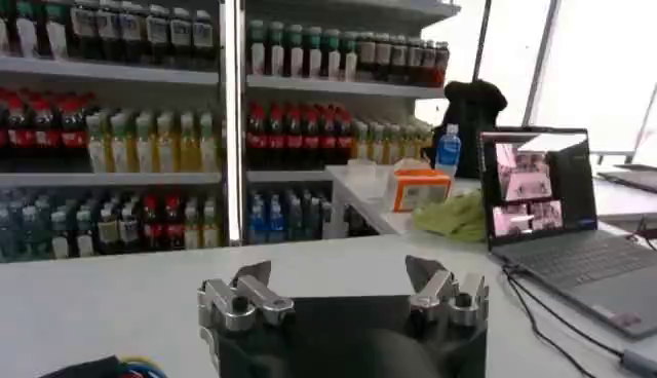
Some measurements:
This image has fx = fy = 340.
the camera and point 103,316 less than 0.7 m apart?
Yes.
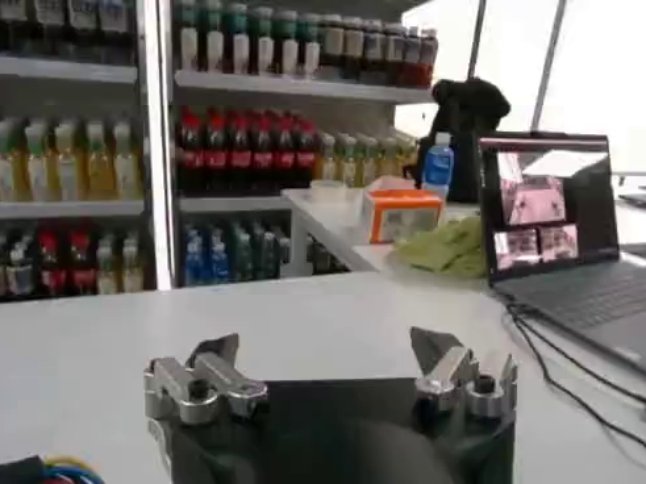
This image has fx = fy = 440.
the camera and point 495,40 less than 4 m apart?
Yes.
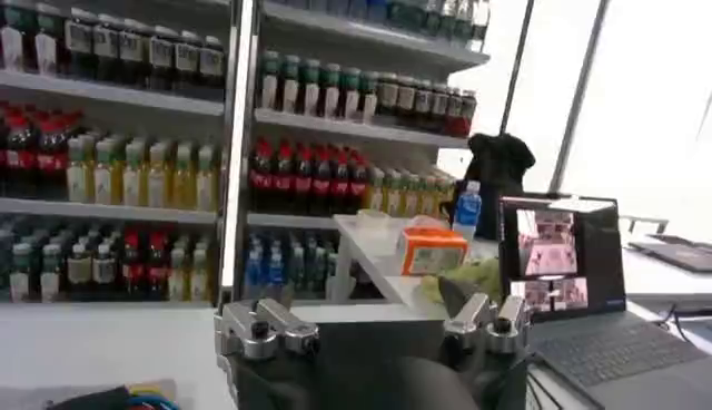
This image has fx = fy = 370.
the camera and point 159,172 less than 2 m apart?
Yes.
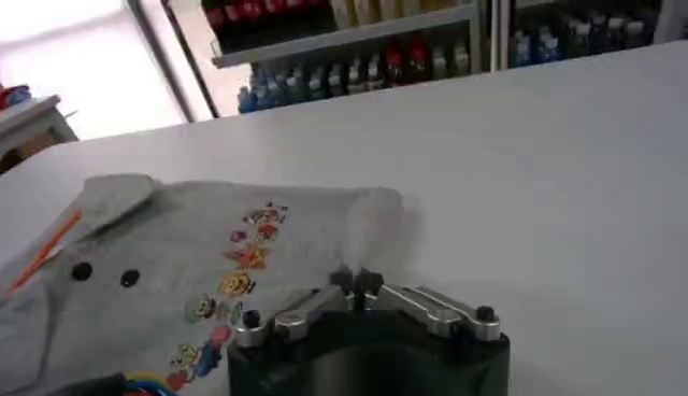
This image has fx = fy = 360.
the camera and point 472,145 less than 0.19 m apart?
No.
